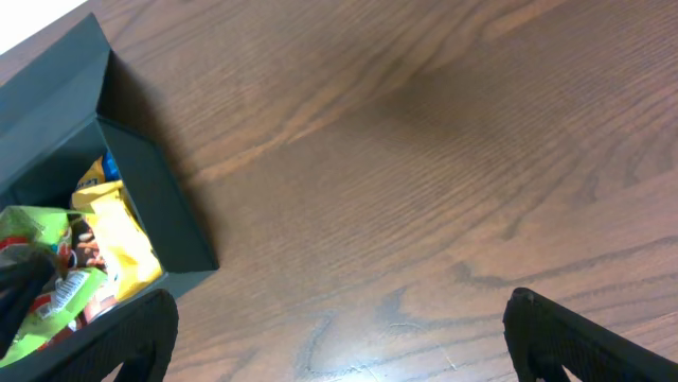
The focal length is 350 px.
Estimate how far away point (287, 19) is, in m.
0.400
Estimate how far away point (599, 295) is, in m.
0.277
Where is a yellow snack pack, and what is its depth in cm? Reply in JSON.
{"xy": [132, 265], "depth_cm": 30.7}
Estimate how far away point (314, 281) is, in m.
0.334
